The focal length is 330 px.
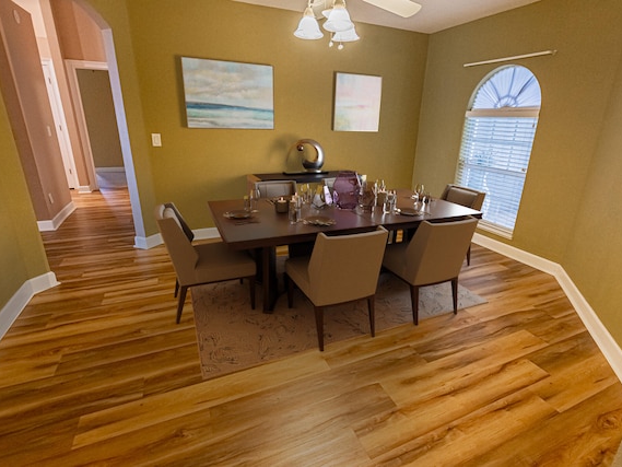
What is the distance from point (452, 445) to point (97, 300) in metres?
2.72

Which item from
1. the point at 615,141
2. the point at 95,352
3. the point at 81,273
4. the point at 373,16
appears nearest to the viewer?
the point at 95,352

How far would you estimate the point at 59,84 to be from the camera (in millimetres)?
5722

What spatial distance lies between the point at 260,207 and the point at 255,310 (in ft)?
2.78

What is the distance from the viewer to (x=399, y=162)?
4969mm

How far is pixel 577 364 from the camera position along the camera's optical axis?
205cm

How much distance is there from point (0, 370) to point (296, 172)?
329cm

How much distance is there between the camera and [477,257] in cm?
374

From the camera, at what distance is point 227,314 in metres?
2.55

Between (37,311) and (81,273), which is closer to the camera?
(37,311)

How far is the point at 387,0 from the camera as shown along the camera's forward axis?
216cm

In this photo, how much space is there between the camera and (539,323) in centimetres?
249

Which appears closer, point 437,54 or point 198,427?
point 198,427

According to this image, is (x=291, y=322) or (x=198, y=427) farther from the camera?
(x=291, y=322)

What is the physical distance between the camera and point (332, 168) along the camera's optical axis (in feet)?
15.1

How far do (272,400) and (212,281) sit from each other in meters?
0.98

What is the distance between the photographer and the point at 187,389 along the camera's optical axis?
1844 mm

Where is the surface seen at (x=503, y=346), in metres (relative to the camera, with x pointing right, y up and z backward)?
(1.34, -0.78, -2.22)

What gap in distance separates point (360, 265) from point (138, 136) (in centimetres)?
286

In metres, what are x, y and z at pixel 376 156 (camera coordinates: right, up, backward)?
(0.97, 1.13, -4.79)

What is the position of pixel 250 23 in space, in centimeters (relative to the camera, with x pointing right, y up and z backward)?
(-66, 233, -366)

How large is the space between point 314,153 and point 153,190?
6.52 ft

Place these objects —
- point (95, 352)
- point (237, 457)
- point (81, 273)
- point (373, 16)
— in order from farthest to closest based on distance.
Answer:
point (373, 16), point (81, 273), point (95, 352), point (237, 457)
